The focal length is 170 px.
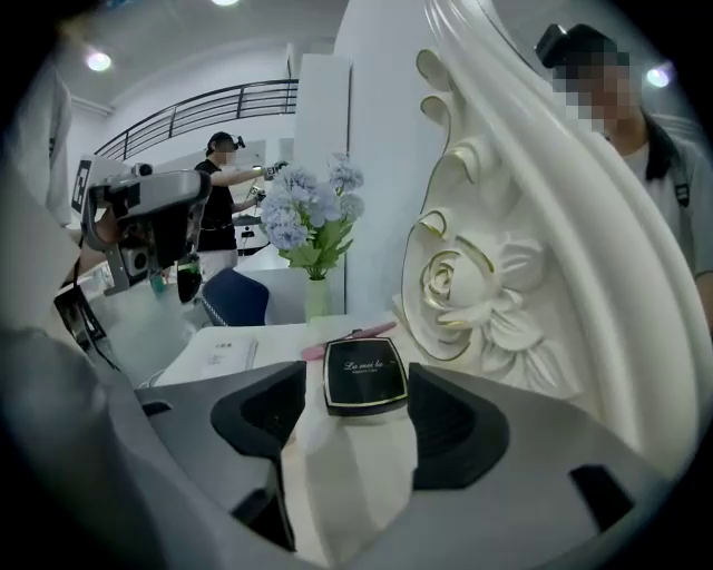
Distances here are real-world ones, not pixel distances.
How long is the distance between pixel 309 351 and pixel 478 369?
15.9 centimetres

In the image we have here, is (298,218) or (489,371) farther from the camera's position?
(298,218)

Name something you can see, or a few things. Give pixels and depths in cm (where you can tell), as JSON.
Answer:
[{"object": "pink stick", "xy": [374, 331], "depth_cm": 18.9}, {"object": "compact", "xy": [362, 376]}]

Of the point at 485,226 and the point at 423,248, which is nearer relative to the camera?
the point at 485,226

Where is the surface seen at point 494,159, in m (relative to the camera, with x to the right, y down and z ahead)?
(0.082, -0.073, 0.071)

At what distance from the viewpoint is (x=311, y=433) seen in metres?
0.103

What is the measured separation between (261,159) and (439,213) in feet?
11.885

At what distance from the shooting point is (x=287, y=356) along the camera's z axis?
0.263 metres

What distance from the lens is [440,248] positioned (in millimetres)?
139

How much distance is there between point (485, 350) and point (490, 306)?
3.3cm

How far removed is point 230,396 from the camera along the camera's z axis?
0.041m

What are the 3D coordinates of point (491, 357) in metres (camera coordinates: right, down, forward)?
(0.094, 0.054, 0.093)

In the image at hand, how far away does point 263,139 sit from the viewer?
2286 millimetres

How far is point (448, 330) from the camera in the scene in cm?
13.3

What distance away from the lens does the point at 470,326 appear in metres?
0.108

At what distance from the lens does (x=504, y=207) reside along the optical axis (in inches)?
2.99

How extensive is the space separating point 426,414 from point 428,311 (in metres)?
0.107

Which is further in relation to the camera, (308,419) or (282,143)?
(282,143)
